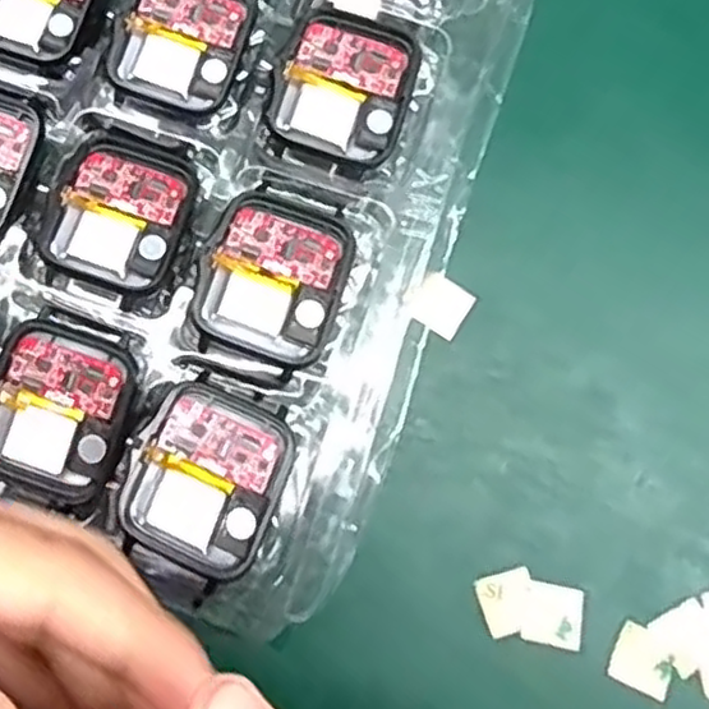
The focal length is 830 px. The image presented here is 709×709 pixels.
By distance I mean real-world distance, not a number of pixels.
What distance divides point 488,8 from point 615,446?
0.427 ft

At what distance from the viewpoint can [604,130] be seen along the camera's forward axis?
27.2 centimetres

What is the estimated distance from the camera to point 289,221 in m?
0.228

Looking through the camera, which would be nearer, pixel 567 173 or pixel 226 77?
pixel 226 77

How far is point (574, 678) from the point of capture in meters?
0.263

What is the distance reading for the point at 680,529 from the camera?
0.884 feet

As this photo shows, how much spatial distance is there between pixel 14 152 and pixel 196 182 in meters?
0.054

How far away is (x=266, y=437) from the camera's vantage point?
225mm

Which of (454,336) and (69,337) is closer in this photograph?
(69,337)

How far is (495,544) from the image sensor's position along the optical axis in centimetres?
26.2

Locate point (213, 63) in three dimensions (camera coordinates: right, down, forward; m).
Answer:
(-0.041, -0.085, 0.230)

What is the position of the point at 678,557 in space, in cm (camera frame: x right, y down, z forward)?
(8.5, 5.2, 27.0)

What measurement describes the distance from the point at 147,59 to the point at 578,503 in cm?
17.7

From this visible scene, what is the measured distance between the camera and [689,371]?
270 mm

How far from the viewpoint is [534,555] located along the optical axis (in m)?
0.263

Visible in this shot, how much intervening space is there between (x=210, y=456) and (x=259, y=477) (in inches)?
0.54

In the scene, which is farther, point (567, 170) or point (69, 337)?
point (567, 170)

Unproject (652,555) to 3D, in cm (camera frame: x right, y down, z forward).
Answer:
(7.8, 5.2, 26.8)

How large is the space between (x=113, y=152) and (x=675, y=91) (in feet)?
0.571

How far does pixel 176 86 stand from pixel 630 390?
15.8 centimetres

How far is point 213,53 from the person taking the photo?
0.230 m
